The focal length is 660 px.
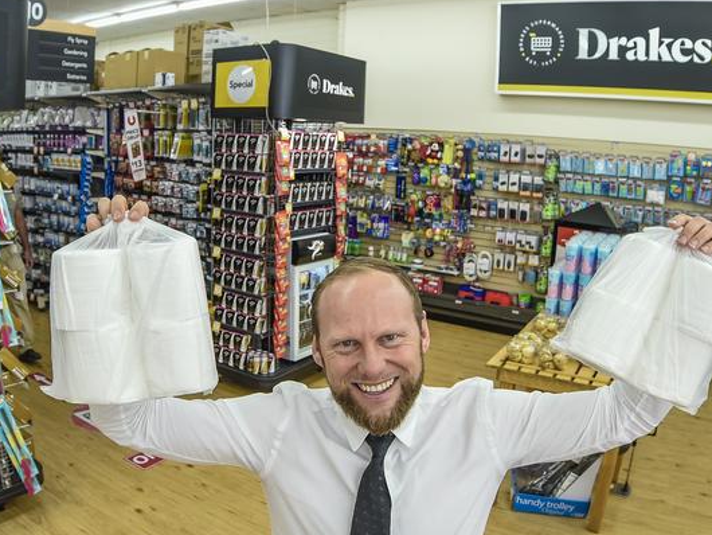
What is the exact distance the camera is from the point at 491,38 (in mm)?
8486

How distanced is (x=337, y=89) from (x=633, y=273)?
15.7 feet

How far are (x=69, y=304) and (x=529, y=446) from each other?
3.69 ft

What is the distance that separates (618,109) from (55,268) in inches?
301

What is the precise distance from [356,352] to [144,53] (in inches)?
251

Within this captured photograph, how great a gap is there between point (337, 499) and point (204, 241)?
18.0 feet

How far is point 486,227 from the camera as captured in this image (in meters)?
8.58

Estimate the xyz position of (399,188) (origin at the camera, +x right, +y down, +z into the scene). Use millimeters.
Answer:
(584, -1058, 8917)

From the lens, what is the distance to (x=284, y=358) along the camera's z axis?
6055 millimetres

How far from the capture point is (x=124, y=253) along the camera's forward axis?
4.76ft

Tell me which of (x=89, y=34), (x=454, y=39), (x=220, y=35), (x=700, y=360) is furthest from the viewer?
(x=454, y=39)

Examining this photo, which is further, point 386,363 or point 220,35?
point 220,35

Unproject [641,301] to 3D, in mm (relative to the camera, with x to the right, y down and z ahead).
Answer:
(632, 75, 1497)

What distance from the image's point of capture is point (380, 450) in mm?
1529

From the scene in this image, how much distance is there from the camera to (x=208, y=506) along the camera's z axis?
4038 mm

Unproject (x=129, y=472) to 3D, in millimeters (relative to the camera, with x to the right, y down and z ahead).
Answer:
(-1498, 1354, 4368)

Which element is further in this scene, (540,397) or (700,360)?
(540,397)

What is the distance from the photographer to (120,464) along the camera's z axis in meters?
4.46

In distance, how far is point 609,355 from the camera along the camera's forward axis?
149 centimetres

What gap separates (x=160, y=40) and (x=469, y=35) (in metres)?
7.84

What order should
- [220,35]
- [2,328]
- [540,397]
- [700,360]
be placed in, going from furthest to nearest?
[220,35], [2,328], [540,397], [700,360]

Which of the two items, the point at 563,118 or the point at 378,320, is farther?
the point at 563,118

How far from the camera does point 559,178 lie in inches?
315
